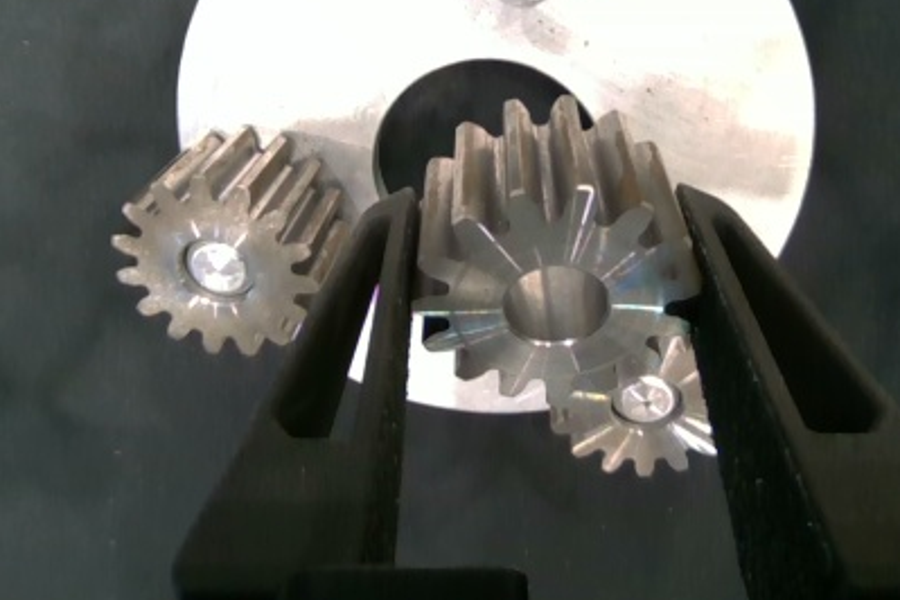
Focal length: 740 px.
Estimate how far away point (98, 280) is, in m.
0.19
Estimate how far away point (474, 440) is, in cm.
20.8
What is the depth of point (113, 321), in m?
0.20
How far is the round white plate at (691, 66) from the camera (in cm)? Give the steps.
Real span ≈ 12.3 cm
Opposite edges: (200, 1), (806, 55)
Span in the image = √((806 - 200)² + (55 - 1)²) = 608 px
Distance = focal length · real span / span in the image = 740 · 12.3 / 608 = 15.0 cm
